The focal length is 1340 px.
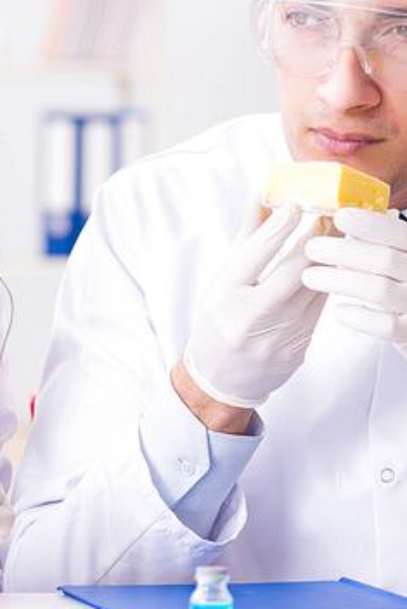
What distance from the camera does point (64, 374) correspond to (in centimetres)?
182

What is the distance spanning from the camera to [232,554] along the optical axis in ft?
5.90

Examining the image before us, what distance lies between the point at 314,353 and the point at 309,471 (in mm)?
161

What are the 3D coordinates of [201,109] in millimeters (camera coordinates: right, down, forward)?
(-6, -660, 4542)

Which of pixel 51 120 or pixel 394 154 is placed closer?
pixel 394 154

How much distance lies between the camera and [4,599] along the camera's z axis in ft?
4.49

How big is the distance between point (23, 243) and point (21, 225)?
64mm

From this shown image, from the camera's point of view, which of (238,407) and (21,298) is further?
(21,298)

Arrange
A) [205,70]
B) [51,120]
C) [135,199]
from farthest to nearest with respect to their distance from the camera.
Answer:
[205,70] → [51,120] → [135,199]

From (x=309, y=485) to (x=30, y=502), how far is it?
0.36 metres

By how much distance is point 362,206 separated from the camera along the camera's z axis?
159 centimetres

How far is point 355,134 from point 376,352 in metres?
0.30

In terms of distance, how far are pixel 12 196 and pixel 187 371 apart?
2850 millimetres

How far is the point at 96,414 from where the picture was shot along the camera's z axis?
1.77 meters

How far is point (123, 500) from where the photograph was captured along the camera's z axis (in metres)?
1.57

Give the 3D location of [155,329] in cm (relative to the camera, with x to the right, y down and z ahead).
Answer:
(-7, 3, 188)

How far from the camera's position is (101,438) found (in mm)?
1749

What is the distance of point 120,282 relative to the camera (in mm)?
1904

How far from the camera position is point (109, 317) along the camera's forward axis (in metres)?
1.87

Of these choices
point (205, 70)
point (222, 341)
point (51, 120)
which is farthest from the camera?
point (205, 70)

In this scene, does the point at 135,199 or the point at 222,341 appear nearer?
the point at 222,341

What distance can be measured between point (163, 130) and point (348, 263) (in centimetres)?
250

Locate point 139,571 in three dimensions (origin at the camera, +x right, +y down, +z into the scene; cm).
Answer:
(-8, 31, 158)
